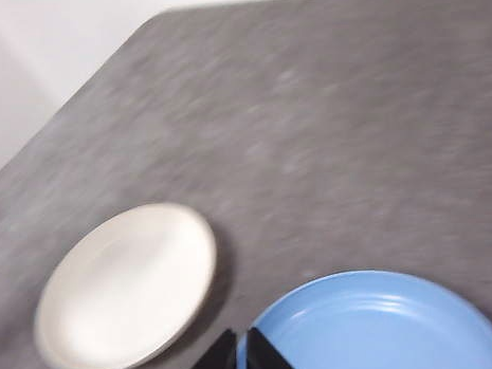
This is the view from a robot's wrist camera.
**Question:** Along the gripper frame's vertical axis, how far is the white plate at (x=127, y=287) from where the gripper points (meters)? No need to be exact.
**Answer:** 0.16 meters down.

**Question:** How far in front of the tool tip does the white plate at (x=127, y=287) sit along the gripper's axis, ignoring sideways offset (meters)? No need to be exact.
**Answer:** 0.34 meters.

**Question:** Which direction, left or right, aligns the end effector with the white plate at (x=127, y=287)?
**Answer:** Left.

